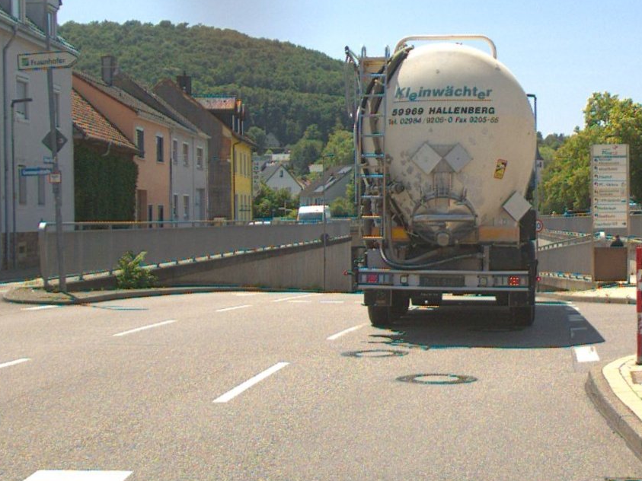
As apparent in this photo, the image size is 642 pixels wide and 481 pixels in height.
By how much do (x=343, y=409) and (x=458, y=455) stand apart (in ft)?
6.88

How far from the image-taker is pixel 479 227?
1622 cm

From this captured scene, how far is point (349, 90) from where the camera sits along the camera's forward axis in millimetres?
16201

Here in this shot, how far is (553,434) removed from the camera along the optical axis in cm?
889

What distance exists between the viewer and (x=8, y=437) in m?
8.86

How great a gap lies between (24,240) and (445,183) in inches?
1188

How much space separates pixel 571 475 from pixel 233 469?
2.08 meters

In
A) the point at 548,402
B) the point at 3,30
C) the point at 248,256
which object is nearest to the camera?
the point at 548,402

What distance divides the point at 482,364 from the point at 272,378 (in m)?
2.47

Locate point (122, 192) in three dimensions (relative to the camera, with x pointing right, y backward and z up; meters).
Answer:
(-8.92, -56.89, 2.06)

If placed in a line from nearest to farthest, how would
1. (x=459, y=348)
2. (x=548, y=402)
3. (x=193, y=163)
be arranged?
(x=548, y=402) < (x=459, y=348) < (x=193, y=163)

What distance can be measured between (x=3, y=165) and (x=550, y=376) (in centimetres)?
3200

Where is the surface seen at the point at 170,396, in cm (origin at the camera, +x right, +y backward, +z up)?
(-129, -1086, -129)

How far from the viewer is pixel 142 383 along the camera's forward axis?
1183 centimetres

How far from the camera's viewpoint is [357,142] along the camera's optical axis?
1612 cm

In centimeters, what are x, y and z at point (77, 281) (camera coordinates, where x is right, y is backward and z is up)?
(-572, -2983, -92)

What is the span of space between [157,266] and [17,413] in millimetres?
27474

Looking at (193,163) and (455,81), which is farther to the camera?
(193,163)

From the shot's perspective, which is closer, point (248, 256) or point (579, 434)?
point (579, 434)

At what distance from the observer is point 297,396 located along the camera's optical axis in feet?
35.8

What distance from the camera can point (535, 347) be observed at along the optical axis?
590 inches

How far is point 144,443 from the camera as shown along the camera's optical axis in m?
8.53

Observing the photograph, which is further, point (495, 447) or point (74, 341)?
point (74, 341)
